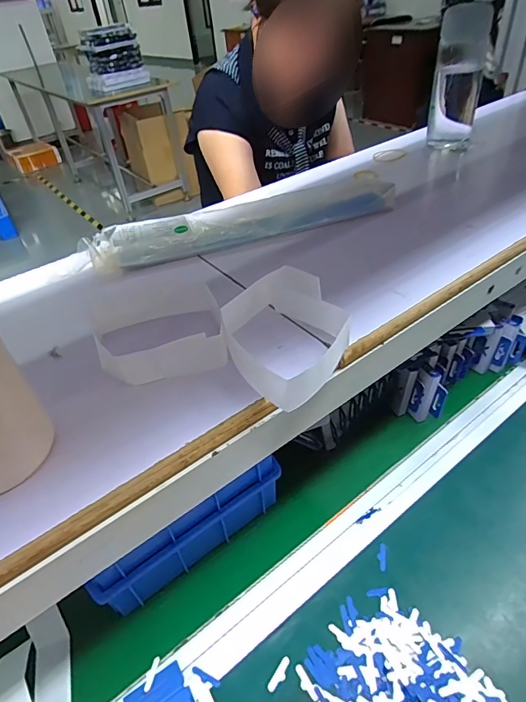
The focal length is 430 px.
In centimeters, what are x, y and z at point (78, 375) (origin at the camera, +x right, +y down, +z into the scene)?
(-13.4, 1.7, 31.0)

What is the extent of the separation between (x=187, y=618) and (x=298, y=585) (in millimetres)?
117

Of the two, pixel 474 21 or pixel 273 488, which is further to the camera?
pixel 474 21

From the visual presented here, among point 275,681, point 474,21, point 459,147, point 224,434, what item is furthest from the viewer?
point 459,147

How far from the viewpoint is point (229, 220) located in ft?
1.494

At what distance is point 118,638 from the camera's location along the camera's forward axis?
0.405 m

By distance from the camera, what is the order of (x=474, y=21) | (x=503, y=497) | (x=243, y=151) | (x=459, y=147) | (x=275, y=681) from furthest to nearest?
(x=243, y=151) > (x=459, y=147) > (x=474, y=21) > (x=503, y=497) > (x=275, y=681)

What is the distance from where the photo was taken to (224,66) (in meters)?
0.884

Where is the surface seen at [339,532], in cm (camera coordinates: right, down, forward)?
(7.9, 18.8, 45.2)

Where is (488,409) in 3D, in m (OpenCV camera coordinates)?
(0.287, 0.074, 0.550)

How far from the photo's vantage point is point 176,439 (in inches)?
10.57

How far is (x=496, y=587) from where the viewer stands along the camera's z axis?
1.309 ft

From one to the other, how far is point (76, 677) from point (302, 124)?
1.022 metres

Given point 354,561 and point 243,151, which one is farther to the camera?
point 243,151

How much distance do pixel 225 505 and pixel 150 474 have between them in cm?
18.2

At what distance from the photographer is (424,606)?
0.389 metres

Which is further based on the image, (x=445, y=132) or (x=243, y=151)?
(x=243, y=151)

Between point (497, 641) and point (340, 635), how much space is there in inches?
5.11

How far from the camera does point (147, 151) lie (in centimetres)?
257.9

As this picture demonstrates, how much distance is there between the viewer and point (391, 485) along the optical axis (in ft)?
1.585

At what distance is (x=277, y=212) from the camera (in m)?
0.456

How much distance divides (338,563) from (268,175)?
785mm

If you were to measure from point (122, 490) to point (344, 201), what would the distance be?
37.6 cm
